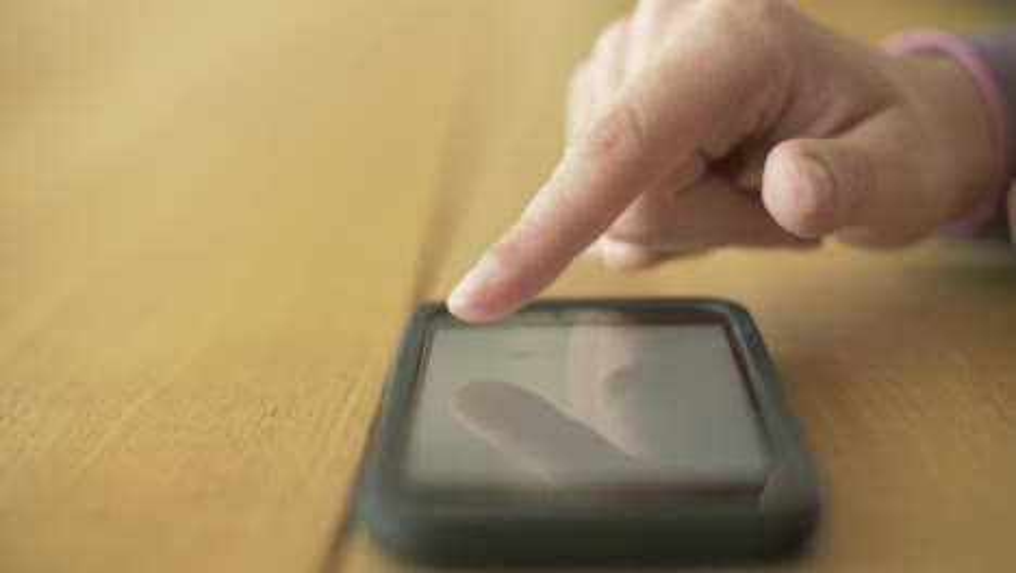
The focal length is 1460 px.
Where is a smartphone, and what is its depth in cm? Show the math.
Position in the image: (587, 439)
Endpoints: (370, 443), (799, 439)
Apparent size = √((799 - 370)² + (443 - 439)²) = 429 px
Physical size ≈ 6.7 cm
Distance from the camera = focal length × physical size / apparent size = 1460 × 6.7 / 429 = 22.8 cm
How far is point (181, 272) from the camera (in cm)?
32.7
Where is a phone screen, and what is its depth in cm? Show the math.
Position in the image: (585, 406)
Endpoints: (411, 411), (758, 415)
Apparent size = √((758 - 411)² + (415 - 411)²) = 347 px
Physical size ≈ 5.7 cm
Distance from the camera = focal length × physical size / apparent size = 1460 × 5.7 / 347 = 24.0 cm
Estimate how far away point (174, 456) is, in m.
0.241
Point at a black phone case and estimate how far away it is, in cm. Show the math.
Position in the image: (591, 519)
Endpoints: (357, 493), (813, 480)
Apparent size = √((813 - 357)² + (493 - 480)²) = 456 px
Physical size ≈ 6.4 cm
Distance from the camera = focal length × physical size / apparent size = 1460 × 6.4 / 456 = 20.5 cm
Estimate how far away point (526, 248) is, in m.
0.260
